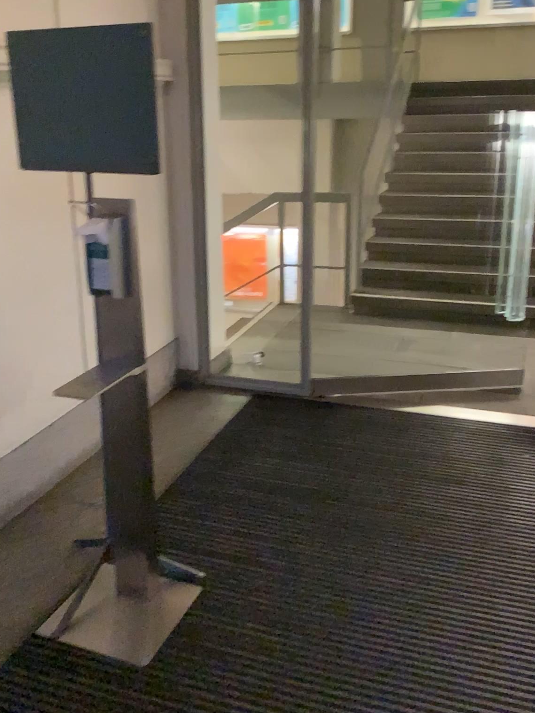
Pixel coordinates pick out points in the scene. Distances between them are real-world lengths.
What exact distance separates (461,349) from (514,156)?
3.66 feet

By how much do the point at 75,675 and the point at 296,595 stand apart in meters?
0.76

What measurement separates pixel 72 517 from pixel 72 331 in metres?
0.82

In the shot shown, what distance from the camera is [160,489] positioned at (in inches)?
127

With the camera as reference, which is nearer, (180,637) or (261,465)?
(180,637)

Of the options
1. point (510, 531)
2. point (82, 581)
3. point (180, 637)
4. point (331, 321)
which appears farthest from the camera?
point (331, 321)

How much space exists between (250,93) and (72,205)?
1.52m

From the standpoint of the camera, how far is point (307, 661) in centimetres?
227

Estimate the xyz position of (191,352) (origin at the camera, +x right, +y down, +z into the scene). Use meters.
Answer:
(-0.45, -0.02, 4.44)

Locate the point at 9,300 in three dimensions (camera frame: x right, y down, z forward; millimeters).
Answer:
(-997, -216, 2834)

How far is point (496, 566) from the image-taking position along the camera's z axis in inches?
107

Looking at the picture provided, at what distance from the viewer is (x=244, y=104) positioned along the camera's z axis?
13.5 feet

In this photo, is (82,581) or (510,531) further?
(510,531)

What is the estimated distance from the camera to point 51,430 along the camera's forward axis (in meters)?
3.21

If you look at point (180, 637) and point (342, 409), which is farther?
point (342, 409)

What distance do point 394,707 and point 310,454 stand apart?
1.56 meters

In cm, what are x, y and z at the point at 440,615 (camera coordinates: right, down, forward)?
(55, 83, 247)

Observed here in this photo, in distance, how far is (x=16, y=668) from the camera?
7.28ft

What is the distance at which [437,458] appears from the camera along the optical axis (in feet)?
11.6

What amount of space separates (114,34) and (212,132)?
2196mm

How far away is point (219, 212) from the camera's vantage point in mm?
4455

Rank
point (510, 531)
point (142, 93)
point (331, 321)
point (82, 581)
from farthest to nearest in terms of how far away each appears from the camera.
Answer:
point (331, 321)
point (510, 531)
point (82, 581)
point (142, 93)

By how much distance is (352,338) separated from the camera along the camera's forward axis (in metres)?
4.50
